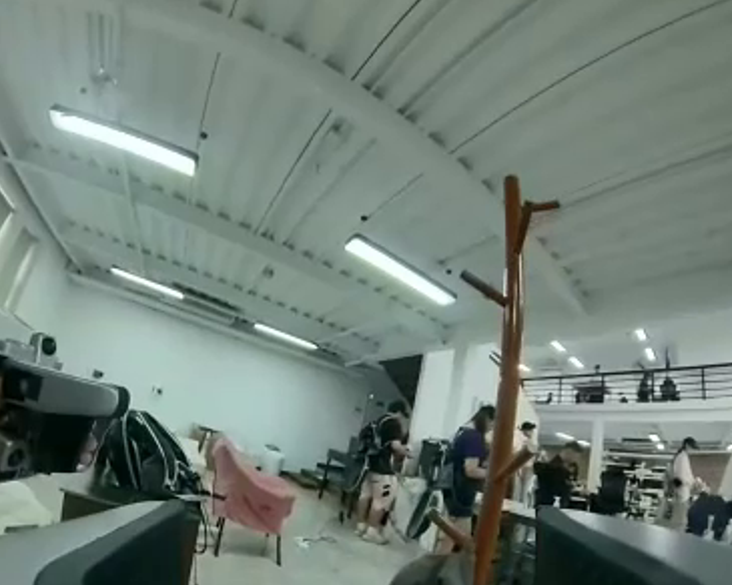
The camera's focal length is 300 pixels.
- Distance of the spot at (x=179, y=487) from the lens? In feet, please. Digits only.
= 3
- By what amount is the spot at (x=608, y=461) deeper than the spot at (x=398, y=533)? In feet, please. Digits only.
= 8
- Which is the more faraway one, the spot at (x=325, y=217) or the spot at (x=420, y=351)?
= spot at (x=420, y=351)
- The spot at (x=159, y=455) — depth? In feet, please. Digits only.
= 3
